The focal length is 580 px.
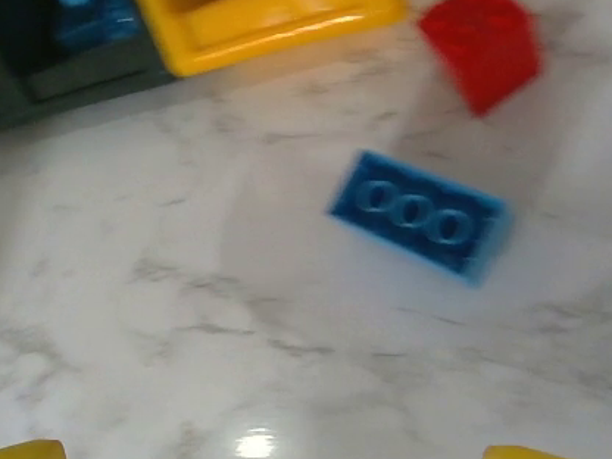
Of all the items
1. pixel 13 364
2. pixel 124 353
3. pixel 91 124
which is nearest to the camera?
pixel 124 353

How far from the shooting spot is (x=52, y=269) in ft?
1.118

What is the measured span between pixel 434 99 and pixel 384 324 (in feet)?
0.331

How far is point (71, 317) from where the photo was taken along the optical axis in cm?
32.1

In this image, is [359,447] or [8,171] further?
[8,171]

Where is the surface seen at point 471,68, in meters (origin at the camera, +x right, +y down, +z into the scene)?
(0.060, -0.058, 0.216)

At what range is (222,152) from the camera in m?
0.306

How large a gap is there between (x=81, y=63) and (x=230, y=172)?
0.107 m

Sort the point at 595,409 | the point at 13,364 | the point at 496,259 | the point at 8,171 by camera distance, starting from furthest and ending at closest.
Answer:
the point at 8,171 → the point at 13,364 → the point at 496,259 → the point at 595,409

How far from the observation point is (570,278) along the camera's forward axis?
212 mm

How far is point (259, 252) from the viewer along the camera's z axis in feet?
0.906

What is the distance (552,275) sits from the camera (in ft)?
0.705

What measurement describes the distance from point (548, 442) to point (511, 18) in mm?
148

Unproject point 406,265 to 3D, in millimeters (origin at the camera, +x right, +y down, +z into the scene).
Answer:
(41, 15, 241)

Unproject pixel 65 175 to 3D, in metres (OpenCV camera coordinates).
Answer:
(-0.154, -0.034, 0.362)

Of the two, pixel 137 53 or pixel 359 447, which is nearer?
pixel 359 447

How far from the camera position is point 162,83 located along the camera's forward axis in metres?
0.306

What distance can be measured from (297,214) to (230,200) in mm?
41

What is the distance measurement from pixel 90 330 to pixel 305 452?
0.146 m

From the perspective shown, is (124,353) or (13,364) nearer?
(124,353)

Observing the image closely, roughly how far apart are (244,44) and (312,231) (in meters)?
0.094

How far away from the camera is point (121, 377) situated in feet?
0.956

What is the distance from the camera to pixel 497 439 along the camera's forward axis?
0.206m
